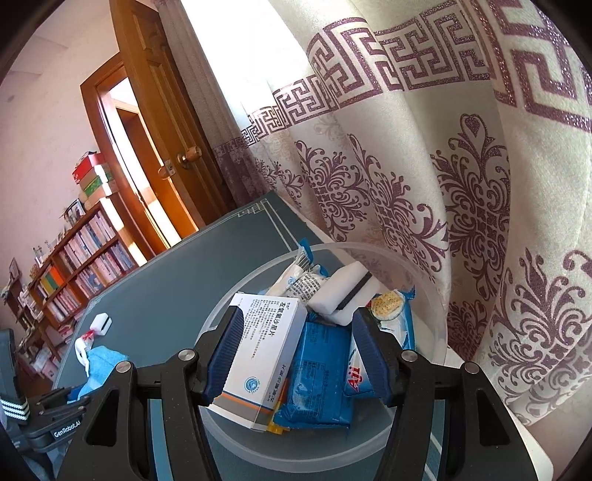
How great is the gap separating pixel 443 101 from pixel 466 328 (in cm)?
22.3

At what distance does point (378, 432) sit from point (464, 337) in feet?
0.604

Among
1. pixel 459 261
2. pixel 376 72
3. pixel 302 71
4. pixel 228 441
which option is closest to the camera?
pixel 376 72

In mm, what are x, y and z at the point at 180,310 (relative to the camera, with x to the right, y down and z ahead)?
(-184, 96, 322)

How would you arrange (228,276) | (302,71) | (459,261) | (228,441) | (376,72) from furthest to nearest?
(228,276) → (302,71) → (459,261) → (228,441) → (376,72)

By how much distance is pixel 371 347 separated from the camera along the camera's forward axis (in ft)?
0.280

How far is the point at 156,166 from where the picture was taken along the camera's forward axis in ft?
6.622

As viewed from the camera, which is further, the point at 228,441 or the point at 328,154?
the point at 328,154

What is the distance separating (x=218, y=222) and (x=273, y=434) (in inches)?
21.30

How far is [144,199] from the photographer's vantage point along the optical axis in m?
1.333

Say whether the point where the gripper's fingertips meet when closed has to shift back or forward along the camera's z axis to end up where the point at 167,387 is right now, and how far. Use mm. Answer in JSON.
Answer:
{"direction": "back", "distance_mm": 73}

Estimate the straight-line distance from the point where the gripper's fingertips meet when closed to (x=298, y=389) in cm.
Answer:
5.4

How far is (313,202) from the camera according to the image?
0.406 meters

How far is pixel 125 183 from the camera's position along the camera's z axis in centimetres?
121.0

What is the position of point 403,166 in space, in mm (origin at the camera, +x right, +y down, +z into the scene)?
(61, -48, 114)

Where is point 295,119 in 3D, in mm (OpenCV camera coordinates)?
(-1, -152, 233)

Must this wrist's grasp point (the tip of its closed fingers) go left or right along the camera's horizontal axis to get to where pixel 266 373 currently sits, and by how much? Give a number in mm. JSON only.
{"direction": "left", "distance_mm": 20}

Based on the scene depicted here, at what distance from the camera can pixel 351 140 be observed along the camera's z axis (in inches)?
5.95

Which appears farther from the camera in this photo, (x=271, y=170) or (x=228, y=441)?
(x=271, y=170)

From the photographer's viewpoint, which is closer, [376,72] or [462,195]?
[376,72]

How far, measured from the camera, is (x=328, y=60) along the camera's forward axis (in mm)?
96

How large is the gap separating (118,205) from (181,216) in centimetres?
112.4

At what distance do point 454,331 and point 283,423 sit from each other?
224 mm

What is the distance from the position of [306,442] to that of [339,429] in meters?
0.026

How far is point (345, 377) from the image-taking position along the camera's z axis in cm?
13.4

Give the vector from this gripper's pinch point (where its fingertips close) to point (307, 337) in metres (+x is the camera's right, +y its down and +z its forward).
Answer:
(0.007, 0.027, 0.030)

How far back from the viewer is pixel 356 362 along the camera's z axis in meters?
0.129
